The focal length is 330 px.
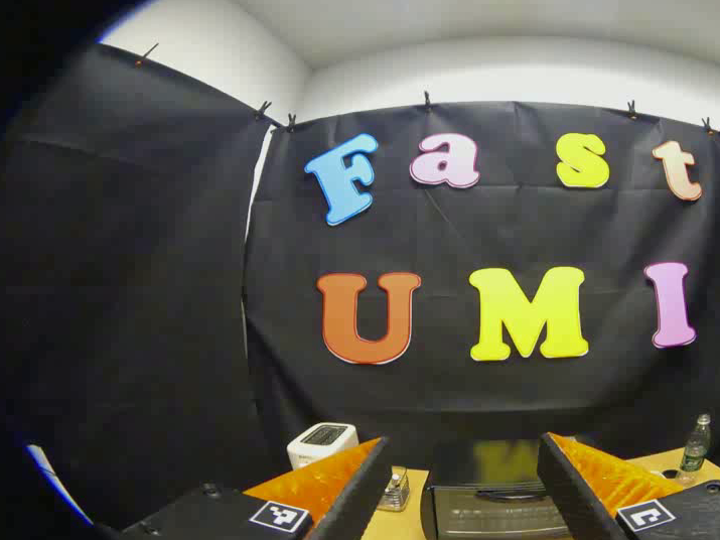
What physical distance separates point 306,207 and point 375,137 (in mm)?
364

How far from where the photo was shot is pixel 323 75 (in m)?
1.359

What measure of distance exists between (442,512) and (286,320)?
0.764 m

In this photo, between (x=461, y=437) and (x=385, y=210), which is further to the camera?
(x=385, y=210)

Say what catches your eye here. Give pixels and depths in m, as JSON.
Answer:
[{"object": "white toaster", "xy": [322, 443], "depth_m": 0.636}, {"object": "black electric oven", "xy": [493, 514], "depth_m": 0.316}, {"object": "small jar", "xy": [395, 492], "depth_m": 0.534}]

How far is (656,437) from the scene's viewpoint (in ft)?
1.621

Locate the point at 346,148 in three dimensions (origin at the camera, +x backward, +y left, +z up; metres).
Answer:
(-1.095, 0.076, 0.490)

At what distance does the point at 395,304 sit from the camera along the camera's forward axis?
0.906 meters

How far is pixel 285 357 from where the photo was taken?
96.4 centimetres

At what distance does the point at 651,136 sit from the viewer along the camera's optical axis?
719mm

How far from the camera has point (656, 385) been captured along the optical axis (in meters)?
0.542

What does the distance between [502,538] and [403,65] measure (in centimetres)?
179.1

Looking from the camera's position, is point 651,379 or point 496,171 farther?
point 496,171

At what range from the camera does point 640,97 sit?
2.598ft

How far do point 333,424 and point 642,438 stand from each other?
2.914 feet

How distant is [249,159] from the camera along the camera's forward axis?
42.59 inches

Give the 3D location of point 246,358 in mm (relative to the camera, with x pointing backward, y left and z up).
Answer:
(-980, 392, -303)

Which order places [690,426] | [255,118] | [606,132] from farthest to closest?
[255,118], [606,132], [690,426]
